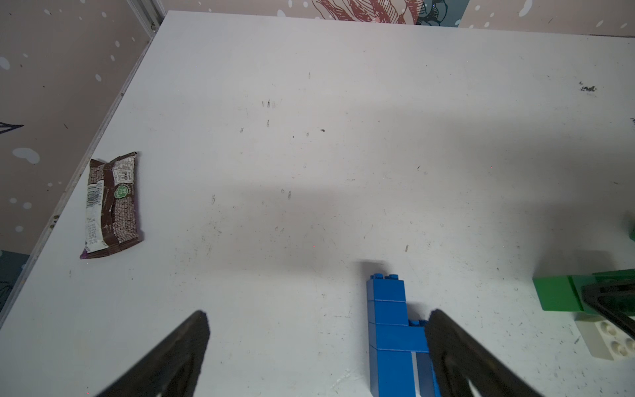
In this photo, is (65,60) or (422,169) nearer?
(422,169)

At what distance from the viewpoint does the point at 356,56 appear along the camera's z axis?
40.3 cm

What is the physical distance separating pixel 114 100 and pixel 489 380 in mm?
590

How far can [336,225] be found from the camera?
0.917 feet

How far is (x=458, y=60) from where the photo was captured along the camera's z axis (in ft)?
1.323

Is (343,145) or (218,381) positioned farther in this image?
(343,145)

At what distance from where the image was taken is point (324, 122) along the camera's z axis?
0.343 meters

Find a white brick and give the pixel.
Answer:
(608, 340)

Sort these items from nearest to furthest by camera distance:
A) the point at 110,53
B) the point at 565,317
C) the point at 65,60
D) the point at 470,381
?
the point at 470,381, the point at 565,317, the point at 65,60, the point at 110,53

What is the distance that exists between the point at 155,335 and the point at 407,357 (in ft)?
0.821

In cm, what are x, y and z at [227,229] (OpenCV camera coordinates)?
(-10.9, 4.1, 27.6)

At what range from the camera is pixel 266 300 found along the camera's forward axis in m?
0.245

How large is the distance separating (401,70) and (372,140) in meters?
0.155

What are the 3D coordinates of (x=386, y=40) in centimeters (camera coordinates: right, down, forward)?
(13.4, -27.2, 42.2)

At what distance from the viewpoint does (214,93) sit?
1.189ft

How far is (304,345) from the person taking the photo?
0.229 metres

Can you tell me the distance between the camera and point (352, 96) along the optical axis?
1.196ft

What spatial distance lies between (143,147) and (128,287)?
17.9cm
